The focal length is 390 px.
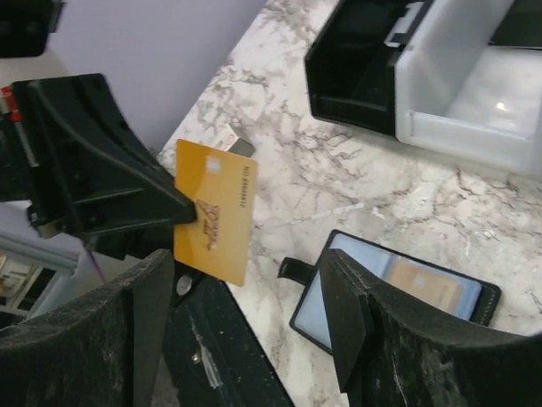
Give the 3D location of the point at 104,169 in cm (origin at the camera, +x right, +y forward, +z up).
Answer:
(-10.5, 24.1, 2.1)

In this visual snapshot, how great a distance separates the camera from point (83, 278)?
0.768 metres

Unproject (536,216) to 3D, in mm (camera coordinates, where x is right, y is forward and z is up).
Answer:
(186, 270, -9)

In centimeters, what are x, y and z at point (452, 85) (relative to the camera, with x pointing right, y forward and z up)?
(16.0, 34.2, 10.5)

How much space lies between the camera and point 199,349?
44.2cm

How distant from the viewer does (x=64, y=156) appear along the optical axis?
237 millimetres

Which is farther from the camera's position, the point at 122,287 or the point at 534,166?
the point at 534,166

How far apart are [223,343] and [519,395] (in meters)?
0.413

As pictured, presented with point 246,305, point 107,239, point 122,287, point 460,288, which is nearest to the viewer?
point 122,287

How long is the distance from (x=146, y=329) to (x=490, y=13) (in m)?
0.377

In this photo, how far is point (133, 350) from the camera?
0.100 m

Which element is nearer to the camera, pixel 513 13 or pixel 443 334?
pixel 443 334

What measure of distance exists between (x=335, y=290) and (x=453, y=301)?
7.34 inches

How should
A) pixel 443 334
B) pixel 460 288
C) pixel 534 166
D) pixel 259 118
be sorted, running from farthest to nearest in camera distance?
pixel 259 118
pixel 460 288
pixel 534 166
pixel 443 334

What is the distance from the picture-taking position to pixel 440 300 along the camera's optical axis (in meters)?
0.276

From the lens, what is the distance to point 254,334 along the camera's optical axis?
40.1 centimetres

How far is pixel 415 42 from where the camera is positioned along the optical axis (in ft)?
1.004

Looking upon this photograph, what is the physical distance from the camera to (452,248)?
0.300 metres

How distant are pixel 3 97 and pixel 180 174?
0.364 feet

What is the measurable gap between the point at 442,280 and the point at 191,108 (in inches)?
22.76

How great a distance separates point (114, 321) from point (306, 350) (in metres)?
0.293

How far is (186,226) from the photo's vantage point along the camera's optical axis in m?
0.240

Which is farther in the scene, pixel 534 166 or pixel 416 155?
pixel 416 155
